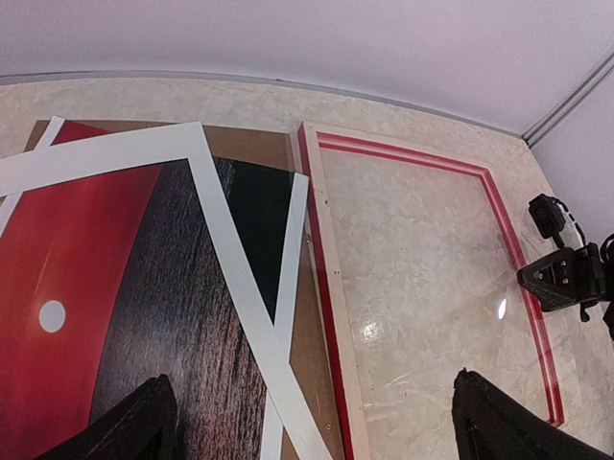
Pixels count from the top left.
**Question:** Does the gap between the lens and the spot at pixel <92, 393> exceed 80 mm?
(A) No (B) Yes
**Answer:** B

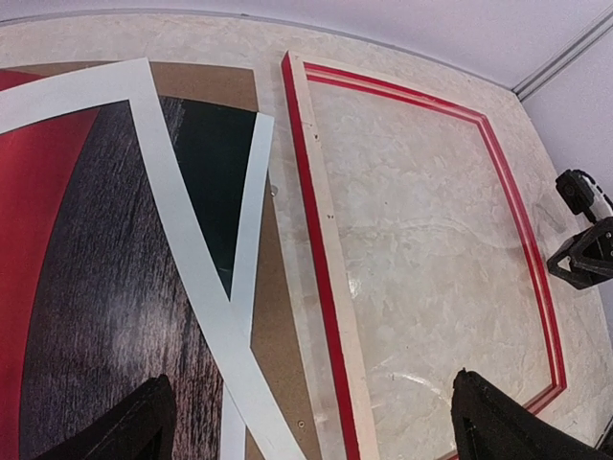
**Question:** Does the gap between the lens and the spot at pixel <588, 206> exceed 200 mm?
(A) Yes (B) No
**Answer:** A

